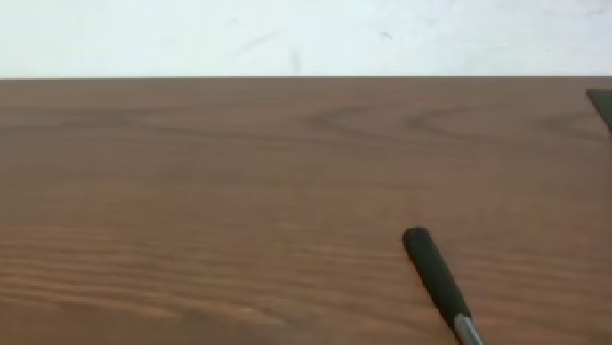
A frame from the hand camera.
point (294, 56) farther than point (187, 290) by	248 millimeters
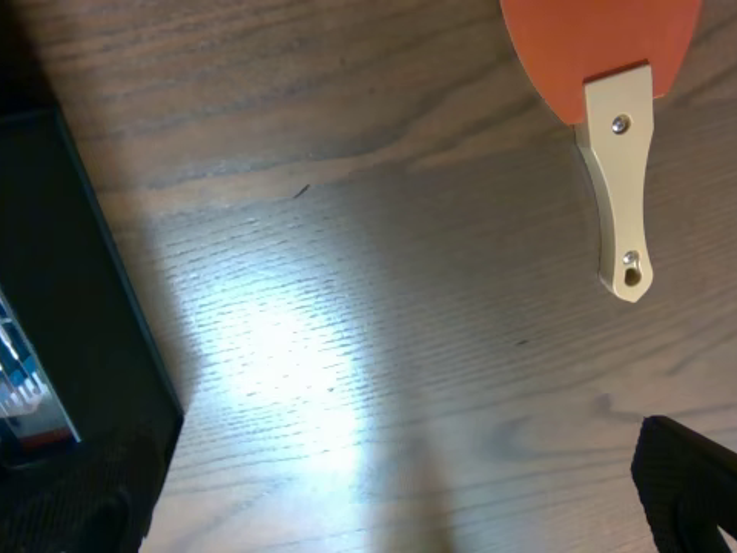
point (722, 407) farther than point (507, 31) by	115 millimeters
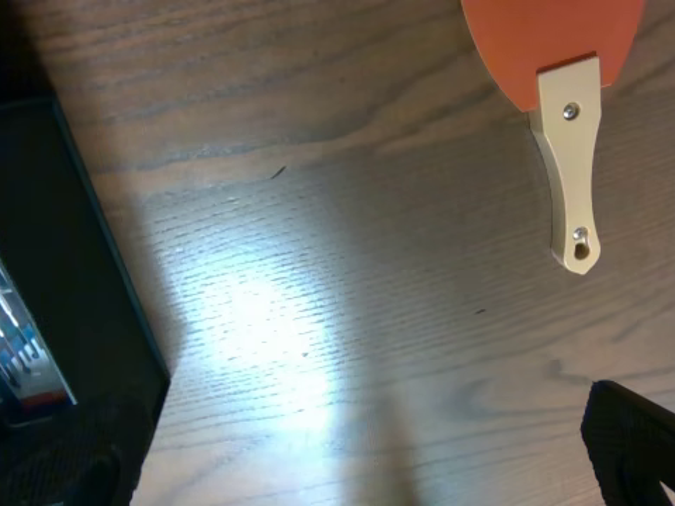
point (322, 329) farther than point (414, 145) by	45 millimeters
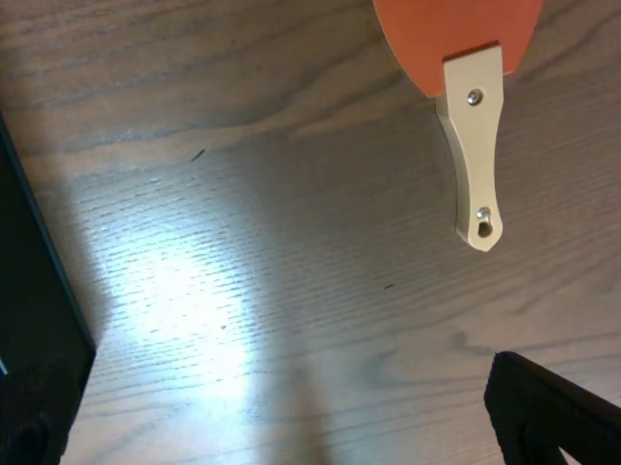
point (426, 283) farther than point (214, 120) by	80 millimeters
